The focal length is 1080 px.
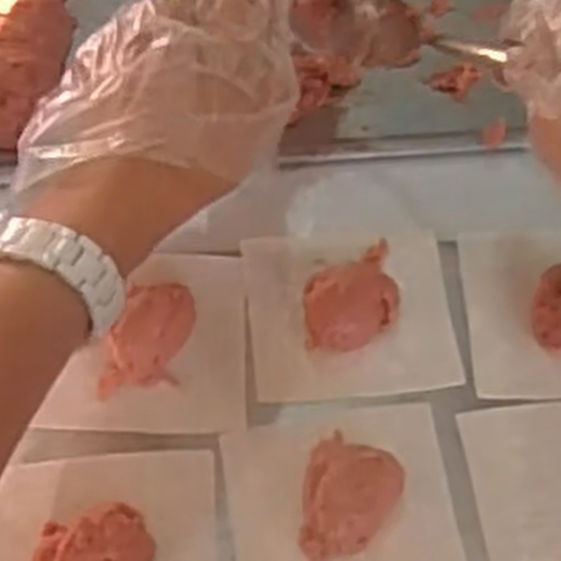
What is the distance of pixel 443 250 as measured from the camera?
18.22 inches

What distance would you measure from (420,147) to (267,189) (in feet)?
0.241

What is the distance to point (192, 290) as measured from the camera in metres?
0.451

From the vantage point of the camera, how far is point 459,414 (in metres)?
0.433

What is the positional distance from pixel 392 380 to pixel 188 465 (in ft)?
0.289

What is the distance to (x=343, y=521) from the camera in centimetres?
39.2

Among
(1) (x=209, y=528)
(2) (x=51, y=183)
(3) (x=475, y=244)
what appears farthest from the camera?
(3) (x=475, y=244)

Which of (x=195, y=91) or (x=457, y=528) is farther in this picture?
(x=457, y=528)

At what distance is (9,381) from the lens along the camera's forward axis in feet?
1.004

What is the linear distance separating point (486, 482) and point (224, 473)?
0.331ft

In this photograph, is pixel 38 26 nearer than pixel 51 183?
No

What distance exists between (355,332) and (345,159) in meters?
0.092

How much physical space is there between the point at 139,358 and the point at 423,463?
0.118 m

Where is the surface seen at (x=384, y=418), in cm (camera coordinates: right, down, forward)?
(4.1, 5.5, 43.1)

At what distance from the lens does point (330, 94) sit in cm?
50.4

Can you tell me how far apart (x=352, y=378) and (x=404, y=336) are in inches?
1.13

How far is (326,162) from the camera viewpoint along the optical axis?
484 millimetres

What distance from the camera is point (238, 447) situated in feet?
1.393

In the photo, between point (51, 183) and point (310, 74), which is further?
point (310, 74)

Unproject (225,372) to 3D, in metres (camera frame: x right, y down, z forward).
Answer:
(-0.022, 0.037, 0.438)

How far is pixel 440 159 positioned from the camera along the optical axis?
48.4cm

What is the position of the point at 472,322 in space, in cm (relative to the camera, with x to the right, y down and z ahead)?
(8.0, 1.7, 45.0)

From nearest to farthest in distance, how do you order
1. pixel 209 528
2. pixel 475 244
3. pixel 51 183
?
1. pixel 51 183
2. pixel 209 528
3. pixel 475 244
